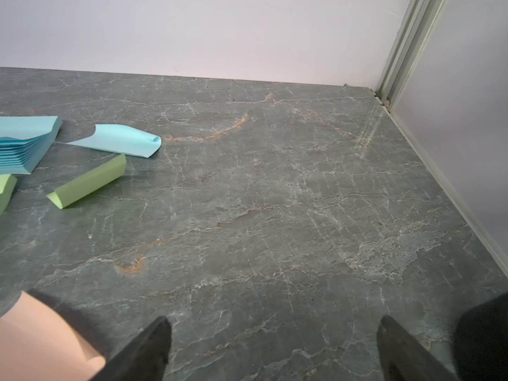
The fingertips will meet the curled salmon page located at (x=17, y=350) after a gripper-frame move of 0.150 meters to the left, 0.048 meters down and 0.022 meters forward.
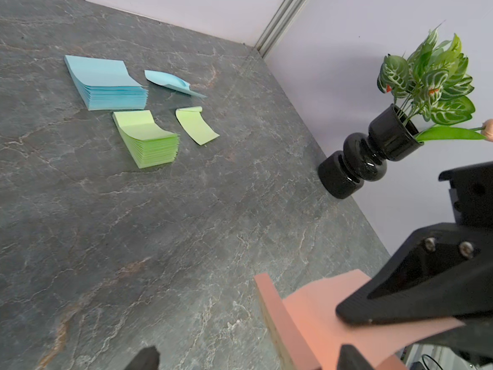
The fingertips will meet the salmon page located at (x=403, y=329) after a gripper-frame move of 0.057 meters to the right, 0.004 meters up and 0.009 meters forward.
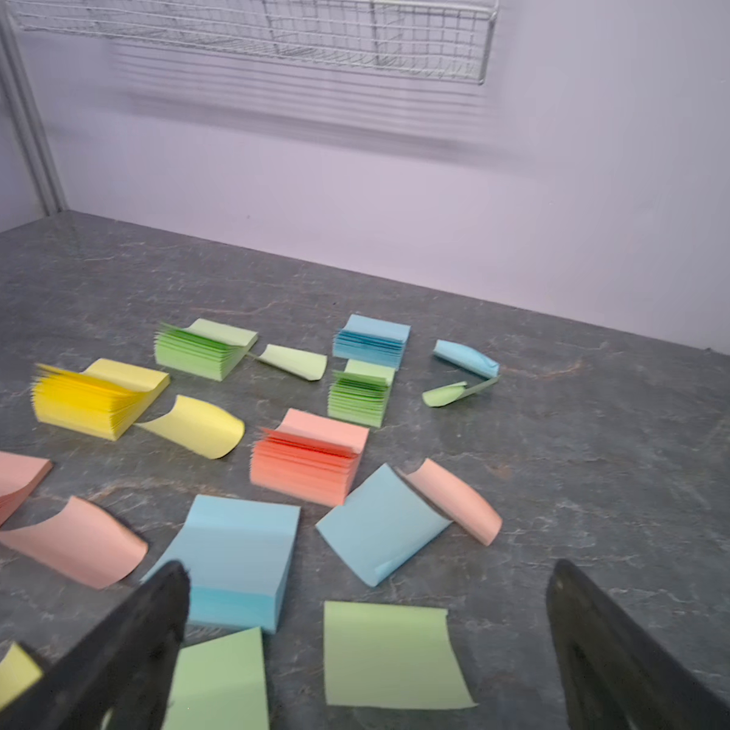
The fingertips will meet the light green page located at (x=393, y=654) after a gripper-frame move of 0.016 meters to the right, 0.166 meters down and 0.080 meters forward.
